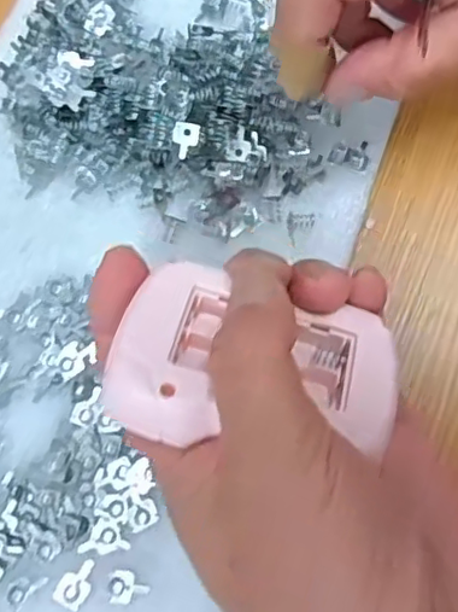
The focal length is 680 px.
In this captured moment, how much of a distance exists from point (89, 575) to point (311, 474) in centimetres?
12.1

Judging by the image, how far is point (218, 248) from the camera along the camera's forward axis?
0.272 metres

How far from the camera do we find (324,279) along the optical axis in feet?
0.680

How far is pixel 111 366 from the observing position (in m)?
0.203

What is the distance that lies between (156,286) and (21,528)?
0.354 ft

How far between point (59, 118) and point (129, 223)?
52 mm

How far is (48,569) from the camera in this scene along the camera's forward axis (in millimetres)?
265

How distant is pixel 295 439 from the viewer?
0.178m

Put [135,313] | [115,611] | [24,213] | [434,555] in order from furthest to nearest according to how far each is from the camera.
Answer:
[24,213]
[115,611]
[135,313]
[434,555]

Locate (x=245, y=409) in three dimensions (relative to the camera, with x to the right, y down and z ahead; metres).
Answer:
(0.005, 0.025, 0.183)

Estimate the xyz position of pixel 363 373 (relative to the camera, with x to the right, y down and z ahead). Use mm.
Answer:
(41, 20, 212)

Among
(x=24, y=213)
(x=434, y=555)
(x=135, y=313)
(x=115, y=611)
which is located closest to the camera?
(x=434, y=555)

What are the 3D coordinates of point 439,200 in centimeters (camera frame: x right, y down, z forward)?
(8.7, -4.3, 27.0)

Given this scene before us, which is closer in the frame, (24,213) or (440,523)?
(440,523)

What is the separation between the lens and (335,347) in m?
0.222

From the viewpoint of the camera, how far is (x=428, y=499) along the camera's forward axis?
7.89 inches

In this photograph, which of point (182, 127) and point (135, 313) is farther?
point (182, 127)

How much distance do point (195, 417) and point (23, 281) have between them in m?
0.117

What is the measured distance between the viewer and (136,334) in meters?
0.207

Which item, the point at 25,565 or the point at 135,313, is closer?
the point at 135,313

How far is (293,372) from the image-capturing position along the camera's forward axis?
188mm

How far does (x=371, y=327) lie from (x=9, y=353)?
143 mm
